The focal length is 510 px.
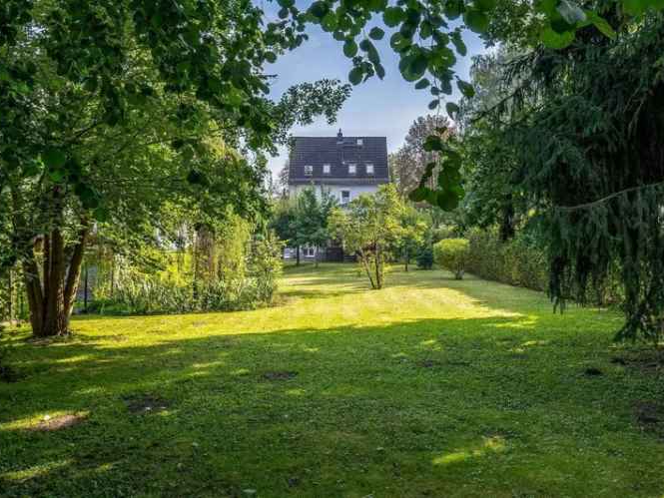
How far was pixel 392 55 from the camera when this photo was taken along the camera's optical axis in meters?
2.61

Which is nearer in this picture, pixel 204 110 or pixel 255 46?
pixel 255 46

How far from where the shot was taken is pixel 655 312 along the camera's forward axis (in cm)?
447

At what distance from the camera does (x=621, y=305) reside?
18.0ft

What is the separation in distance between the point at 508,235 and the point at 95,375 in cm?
569

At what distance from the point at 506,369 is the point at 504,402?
1413 mm

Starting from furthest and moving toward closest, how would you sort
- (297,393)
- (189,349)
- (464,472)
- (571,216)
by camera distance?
(189,349)
(297,393)
(571,216)
(464,472)

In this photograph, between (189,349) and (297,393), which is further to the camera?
(189,349)

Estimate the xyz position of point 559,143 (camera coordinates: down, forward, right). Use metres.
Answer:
(-0.99, 4.74, 2.13)

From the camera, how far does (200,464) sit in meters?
3.97

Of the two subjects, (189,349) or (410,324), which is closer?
(189,349)

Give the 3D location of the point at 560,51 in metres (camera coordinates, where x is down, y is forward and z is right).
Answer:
(-2.23, 5.71, 2.58)

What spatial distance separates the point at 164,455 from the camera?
4145mm

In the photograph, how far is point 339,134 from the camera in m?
43.0

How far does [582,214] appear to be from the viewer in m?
4.52

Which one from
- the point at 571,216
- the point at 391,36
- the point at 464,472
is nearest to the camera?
the point at 391,36

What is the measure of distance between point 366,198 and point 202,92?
15640 mm

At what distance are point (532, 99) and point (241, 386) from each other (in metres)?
5.00

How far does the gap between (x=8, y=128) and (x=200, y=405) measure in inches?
146

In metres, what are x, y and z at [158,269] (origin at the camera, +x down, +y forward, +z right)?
(0.44, 10.87, -3.66)

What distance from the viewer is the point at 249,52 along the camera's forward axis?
3.42 m

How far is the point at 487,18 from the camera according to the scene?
1.67 meters

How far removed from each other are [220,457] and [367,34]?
10.9 ft
